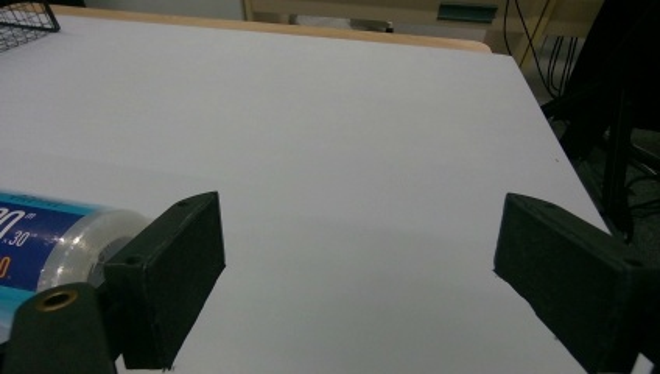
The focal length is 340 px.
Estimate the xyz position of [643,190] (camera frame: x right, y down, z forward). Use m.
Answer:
(1.126, 0.015, 1.204)

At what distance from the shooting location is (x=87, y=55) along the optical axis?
38.2cm

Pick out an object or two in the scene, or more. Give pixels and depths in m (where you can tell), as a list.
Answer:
- roll (53, 240): 0.122 m
- wire basket (27, 19)

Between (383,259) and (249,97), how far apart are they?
0.687ft

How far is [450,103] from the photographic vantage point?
32.1 cm

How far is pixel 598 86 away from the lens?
3.042ft

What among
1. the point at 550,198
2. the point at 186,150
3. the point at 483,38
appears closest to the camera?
the point at 550,198

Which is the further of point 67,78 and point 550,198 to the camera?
point 67,78

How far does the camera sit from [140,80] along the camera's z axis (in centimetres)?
34.1

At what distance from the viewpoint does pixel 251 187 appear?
229 millimetres

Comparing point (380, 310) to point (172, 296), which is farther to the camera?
point (380, 310)

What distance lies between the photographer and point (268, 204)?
21.7cm

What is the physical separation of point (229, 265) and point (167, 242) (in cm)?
11.8

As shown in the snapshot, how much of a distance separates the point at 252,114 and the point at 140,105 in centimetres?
10.5

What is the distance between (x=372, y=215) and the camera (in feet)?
0.698

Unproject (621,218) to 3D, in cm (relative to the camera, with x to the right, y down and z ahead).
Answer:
(88.5, 9.8, 101.6)

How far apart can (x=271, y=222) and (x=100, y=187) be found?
12.1 cm

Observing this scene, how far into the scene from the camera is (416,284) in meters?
0.178
